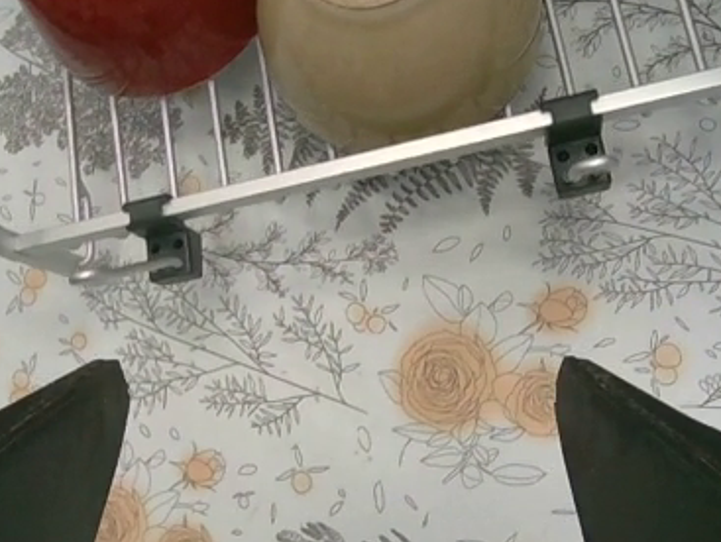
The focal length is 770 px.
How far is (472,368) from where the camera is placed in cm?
32.4

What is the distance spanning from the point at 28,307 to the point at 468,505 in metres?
0.235

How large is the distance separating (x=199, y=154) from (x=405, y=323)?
0.132 m

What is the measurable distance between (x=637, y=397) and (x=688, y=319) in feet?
0.674

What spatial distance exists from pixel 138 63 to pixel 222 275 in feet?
0.336

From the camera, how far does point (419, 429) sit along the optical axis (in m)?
0.325

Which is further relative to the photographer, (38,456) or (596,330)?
(596,330)

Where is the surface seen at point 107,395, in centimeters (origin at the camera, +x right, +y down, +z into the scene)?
(-4.5, 2.2, 13.7)

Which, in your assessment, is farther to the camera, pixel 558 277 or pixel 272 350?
pixel 272 350

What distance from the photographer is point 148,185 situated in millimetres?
379

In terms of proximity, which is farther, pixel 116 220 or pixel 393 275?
pixel 393 275

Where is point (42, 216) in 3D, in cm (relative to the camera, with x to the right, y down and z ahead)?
(-16.3, -2.8, 39.2)

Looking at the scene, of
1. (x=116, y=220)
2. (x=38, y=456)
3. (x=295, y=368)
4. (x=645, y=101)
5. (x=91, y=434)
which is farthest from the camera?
(x=295, y=368)

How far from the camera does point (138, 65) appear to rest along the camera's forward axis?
0.313 metres

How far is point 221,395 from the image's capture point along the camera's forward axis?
35.0cm

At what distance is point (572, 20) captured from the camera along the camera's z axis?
1.118 ft

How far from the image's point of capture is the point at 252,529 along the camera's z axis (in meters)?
0.335

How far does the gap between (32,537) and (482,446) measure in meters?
0.236

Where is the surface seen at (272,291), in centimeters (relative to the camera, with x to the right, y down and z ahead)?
(-4.1, 0.9, 35.3)

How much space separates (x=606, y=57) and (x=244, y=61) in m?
0.169

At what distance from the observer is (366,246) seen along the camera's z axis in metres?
0.346

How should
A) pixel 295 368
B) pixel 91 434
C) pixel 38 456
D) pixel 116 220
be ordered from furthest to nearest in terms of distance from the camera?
1. pixel 295 368
2. pixel 116 220
3. pixel 91 434
4. pixel 38 456

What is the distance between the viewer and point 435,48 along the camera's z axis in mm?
260
